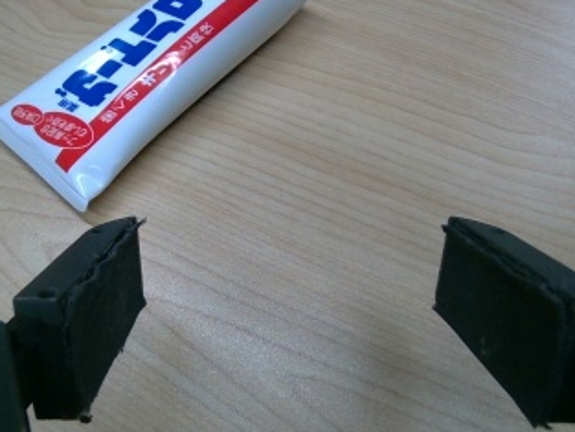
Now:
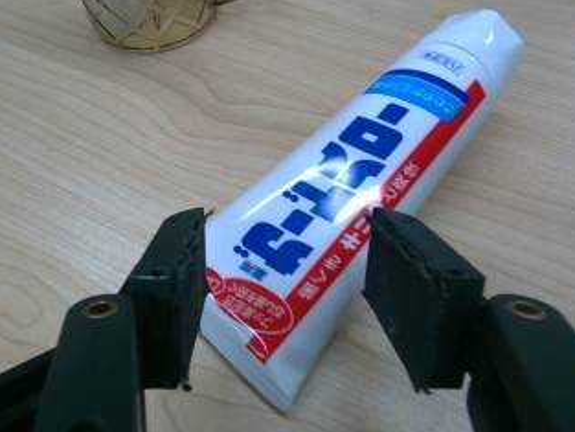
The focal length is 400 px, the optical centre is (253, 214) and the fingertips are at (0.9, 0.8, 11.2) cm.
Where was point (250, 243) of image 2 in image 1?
[69, 86]
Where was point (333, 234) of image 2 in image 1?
[134, 75]
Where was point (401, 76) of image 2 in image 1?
out of view
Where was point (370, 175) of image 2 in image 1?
[171, 31]
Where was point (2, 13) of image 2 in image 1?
out of view
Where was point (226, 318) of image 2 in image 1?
[41, 142]
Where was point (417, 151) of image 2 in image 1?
[213, 15]
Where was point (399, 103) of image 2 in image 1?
out of view
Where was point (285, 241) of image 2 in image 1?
[97, 83]
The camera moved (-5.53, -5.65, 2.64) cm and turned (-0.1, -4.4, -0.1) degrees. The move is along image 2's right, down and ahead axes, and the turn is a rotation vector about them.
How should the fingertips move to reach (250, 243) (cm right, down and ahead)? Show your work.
Match in image 1: (69, 86)
Lens distortion: small
Corrected for the turn = (69, 86) rotated by (0.1, 4.4, 0.1) degrees = (105, 89)
Shift in y = 89 - 243 = -154 px
Pixels from centre = 89 - 214 = -125 px
Depth = (focal length * move down - pixels from centre * move ahead) / shift = (400 * (-5.65) - (-125) * 2.64) / (-154) = (-2260 - (-330)) / (-154) = -1930 / (-154) = 12.5 cm
Right of the camera = (x - centre x) * depth / focal length = (250 - 253) * 12.5 / 400 = -0.1 cm
Down from the camera = (y - centre y) * depth / focal length = (243 - 214) * 12.5 / 400 = 0.9 cm
Offset = (right, down, depth) - fingertips = (-0.1, 0.9, 12.5) - (0.9, 0.8, 11.2) = (-1.0, 0.1, 1.3) cm
Between the fingers? maybe
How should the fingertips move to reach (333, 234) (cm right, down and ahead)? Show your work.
Match in image 1: (134, 75)
Lens distortion: small
Corrected for the turn = (134, 75) rotated by (0.1, 4.4, 0.1) degrees = (167, 77)
Shift in x = 167 - 333 = -166 px
Pixels from centre = 167 - 253 = -86 px
Depth = (focal length * move right - pixels from centre * move ahead) / shift = (400 * (-5.53) - (-86) * 2.64) / (-166) = (-2212 - (-227.04)) / (-166) = -1984.96 / (-166) = 12.0 cm
Right of the camera = (x - centre x) * depth / focal length = (333 - 253) * 12.0 / 400 = 2.4 cm
Down from the camera = (y - centre y) * depth / focal length = (234 - 214) * 12.0 / 400 = 0.6 cm
Offset = (right, down, depth) - fingertips = (2.4, 0.6, 12.0) - (0.9, 0.8, 11.2) = (1.5, -0.2, 0.8) cm
Between the fingers? maybe
